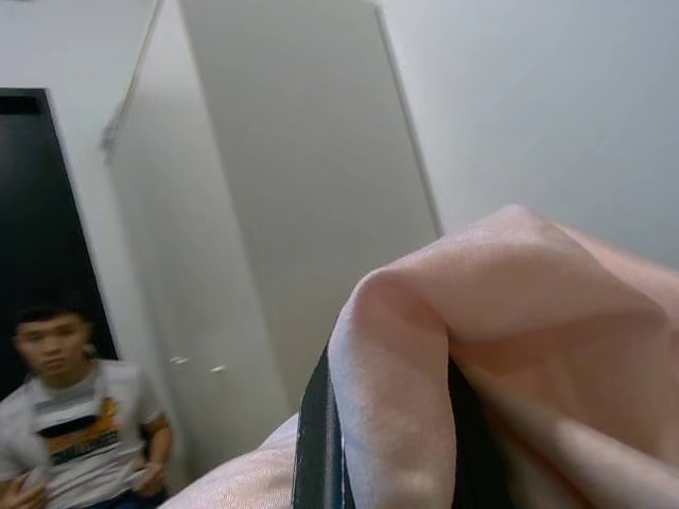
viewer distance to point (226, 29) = 86.5 cm.
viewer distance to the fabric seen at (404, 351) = 6.8 cm.
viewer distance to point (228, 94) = 85.8 cm.
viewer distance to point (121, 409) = 127.9 cm.
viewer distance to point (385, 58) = 97.6 cm.
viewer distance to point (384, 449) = 6.0 cm.
